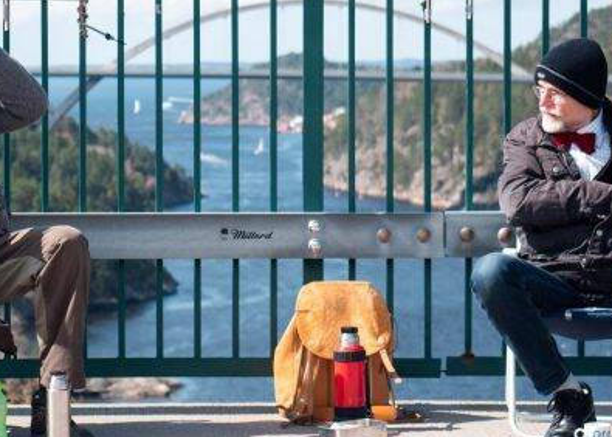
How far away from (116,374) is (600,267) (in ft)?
5.77

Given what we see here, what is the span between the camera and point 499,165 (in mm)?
5737

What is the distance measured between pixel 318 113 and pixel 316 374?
0.98 meters

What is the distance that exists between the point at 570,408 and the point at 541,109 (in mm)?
947

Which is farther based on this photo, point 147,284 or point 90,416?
point 147,284

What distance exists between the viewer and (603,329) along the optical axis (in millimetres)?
5293

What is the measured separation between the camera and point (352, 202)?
628cm

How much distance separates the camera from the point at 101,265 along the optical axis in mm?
61209

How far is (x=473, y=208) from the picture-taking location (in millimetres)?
6190

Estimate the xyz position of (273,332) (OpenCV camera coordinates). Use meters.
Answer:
(-0.12, 0.42, 6.26)

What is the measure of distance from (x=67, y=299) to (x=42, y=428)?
0.43 metres

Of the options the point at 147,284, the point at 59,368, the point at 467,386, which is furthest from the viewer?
the point at 147,284

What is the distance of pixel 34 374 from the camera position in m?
5.94

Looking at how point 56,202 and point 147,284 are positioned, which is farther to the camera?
point 147,284

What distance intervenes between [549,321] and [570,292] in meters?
0.16

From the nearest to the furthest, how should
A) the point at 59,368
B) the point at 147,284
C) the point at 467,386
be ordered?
the point at 59,368 → the point at 467,386 → the point at 147,284

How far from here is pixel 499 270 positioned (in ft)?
17.1

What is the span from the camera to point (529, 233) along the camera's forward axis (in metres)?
5.51

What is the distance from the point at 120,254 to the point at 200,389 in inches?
1960

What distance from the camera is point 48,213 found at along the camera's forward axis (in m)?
5.97

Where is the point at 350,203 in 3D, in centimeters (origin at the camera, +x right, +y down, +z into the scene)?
(16, -5, 620)

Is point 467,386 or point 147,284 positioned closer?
point 467,386

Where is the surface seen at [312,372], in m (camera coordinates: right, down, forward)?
(0.02, 0.52, 5.74)
